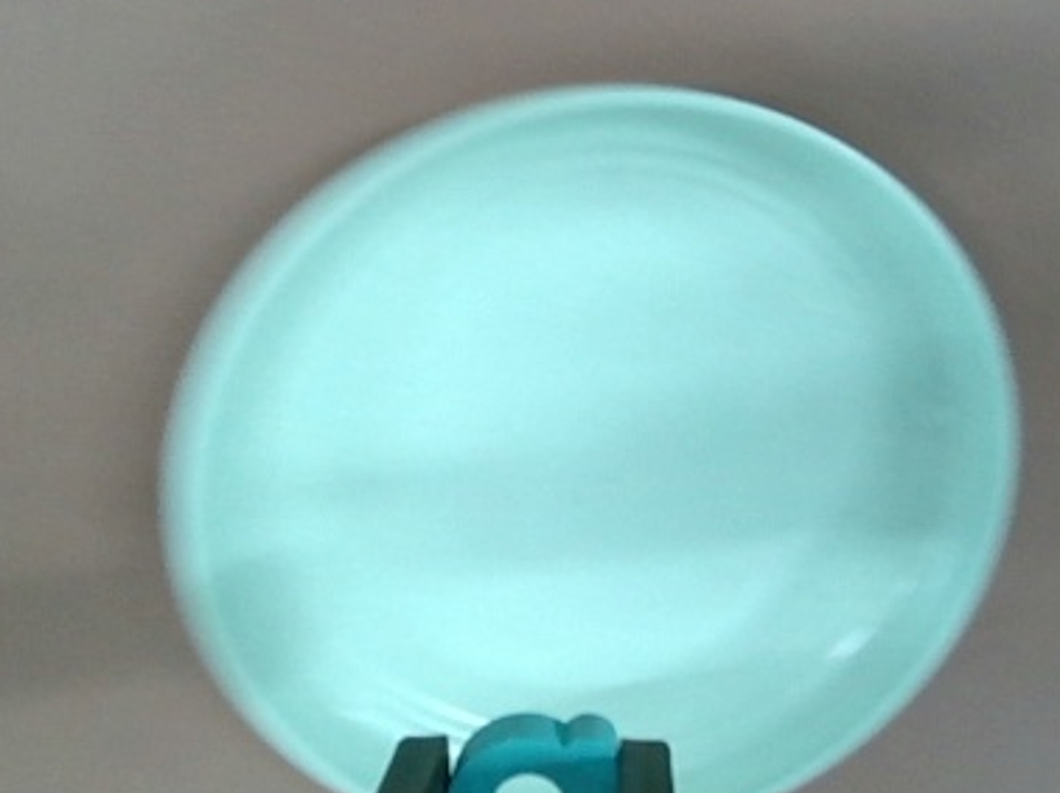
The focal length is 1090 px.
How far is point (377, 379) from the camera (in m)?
0.252
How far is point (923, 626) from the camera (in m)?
0.289
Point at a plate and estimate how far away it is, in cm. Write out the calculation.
Pixel: (607, 404)
Endpoints: (172, 418), (1014, 484)
Span in pixels = √((1014 - 172)² + (484 - 418)²) = 845 px
Actual span ≈ 19.8 cm
Depth = focal length · actual span / span in pixels = 1090 · 19.8 / 845 = 25.5 cm
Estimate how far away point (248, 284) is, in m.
0.222
